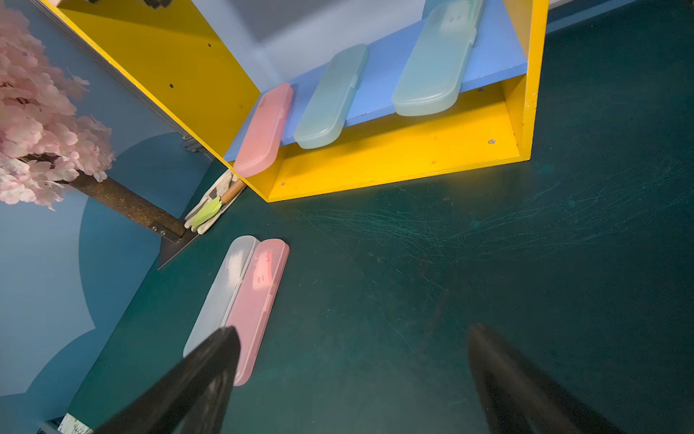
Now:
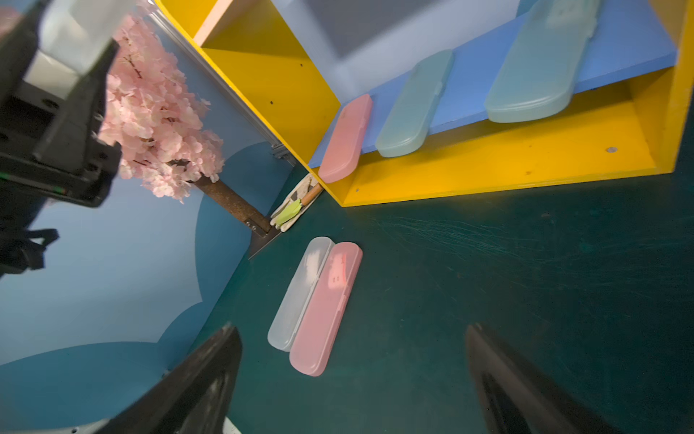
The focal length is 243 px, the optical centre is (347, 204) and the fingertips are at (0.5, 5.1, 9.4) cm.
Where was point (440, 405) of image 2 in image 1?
[363, 384]
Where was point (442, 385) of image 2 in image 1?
[364, 365]
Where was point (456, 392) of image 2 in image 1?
[376, 369]
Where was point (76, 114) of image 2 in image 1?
out of view
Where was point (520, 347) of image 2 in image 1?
[428, 316]
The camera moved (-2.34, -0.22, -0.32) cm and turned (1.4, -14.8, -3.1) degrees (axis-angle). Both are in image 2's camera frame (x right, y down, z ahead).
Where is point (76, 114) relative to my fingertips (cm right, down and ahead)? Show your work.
In image 1: out of view, so can't triangulate
Depth by eye ≈ 16.8 cm
Right of the camera ≈ -18.8 cm
Down from the camera ≈ -5.7 cm
Offset = (right, down, depth) − fingertips = (-18.8, -5.7, 16.8) − (0.5, 5.1, 9.4) = (-19.3, -10.8, 7.4) cm
Between the fingers? no
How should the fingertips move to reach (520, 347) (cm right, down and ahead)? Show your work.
In image 1: (428, 316)
Lens distortion: small
Corrected for the turn = (428, 316) rotated by (-1.4, 14.8, 3.1) degrees = (500, 345)
Disparity in x = 500 − 520 = -20 px
Pixels from centre = 500 − 347 = 153 px
Depth = (focal length × move right − pixels from centre × move ahead) ÷ disparity = (243 × (-2.34) − 153 × (-0.32)) ÷ (-20) = (-568.62 − (-48.96)) ÷ (-20) = -519.66 ÷ (-20) = 26.0 cm
Right of the camera ≈ 18.6 cm
Down from the camera ≈ 14.3 cm
Offset = (right, down, depth) − fingertips = (18.6, 14.3, 26.0) − (0.5, 5.1, 9.4) = (18.1, 9.2, 16.6) cm
Between the fingers? no
